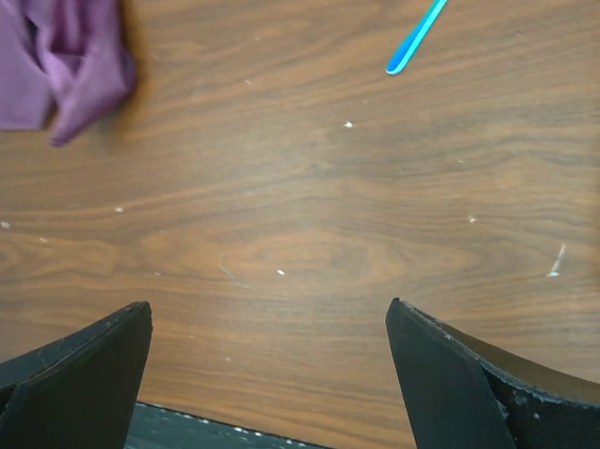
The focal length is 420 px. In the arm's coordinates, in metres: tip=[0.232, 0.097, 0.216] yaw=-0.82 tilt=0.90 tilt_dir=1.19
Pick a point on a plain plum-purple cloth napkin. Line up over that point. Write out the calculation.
Plain plum-purple cloth napkin: pixel (51, 52)
Where the gripper would land: (395, 260)
Error right in the image ≈ -0.353 m
Error up in the image ≈ 0.213 m
Image right, in the arm's axes = (cos(yaw), sin(yaw)) = (cos(-0.82), sin(-0.82)) = (0.682, -0.731)
Image up, in the arm's axes = (-sin(yaw), cos(yaw)) = (0.731, 0.682)
Move = error right · image right + error up · image up = -0.353 · (0.682, -0.731) + 0.213 · (0.731, 0.682) = (-0.085, 0.403) m
Goal = tip + move = (0.232, 0.097) + (-0.085, 0.403) = (0.147, 0.500) m
Length of the move = √((-0.085)² + 0.403²) = 0.412 m
Already lined up (within 0.02 m)? 0.412 ≥ 0.02, so no
